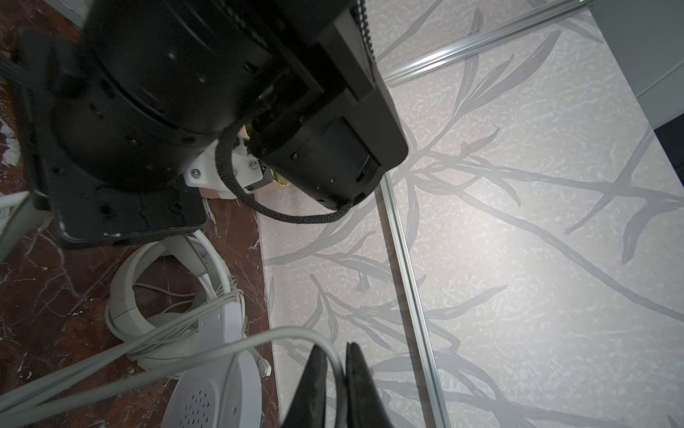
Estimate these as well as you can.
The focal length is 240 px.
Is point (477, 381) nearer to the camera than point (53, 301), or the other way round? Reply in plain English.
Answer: Point (53, 301) is nearer the lens.
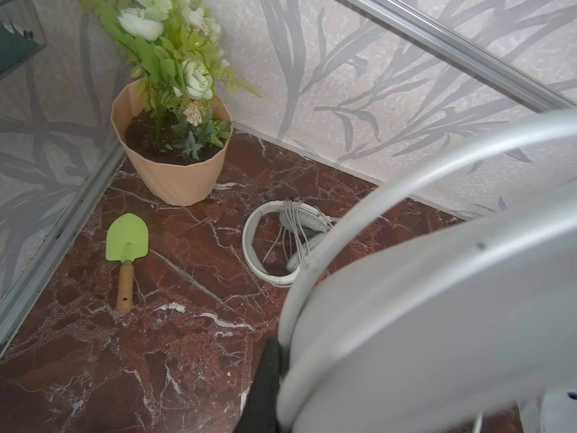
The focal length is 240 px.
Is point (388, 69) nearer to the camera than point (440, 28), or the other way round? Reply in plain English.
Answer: Point (440, 28) is nearer the lens.
